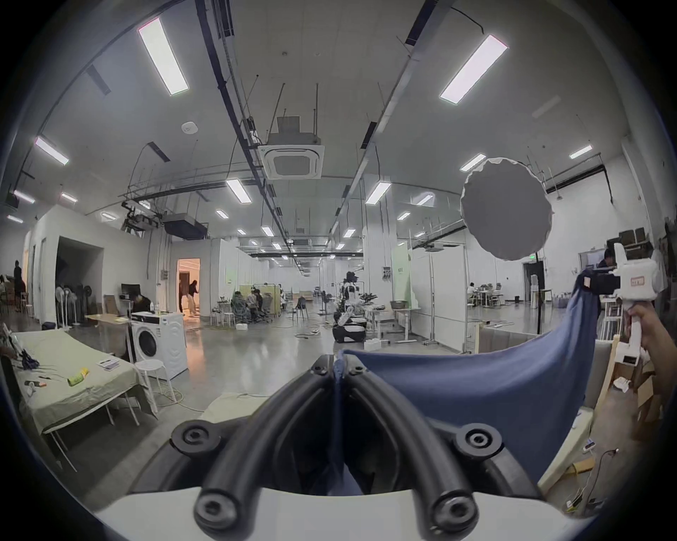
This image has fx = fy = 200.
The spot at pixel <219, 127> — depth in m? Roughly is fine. 3.7 meters
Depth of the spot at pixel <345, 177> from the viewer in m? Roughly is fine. 6.9 meters
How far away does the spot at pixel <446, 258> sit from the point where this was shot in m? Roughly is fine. 3.2 meters
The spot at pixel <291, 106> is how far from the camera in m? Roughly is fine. 3.6 meters
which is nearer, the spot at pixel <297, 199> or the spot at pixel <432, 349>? the spot at pixel <432, 349>
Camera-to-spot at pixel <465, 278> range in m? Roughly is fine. 2.8 meters
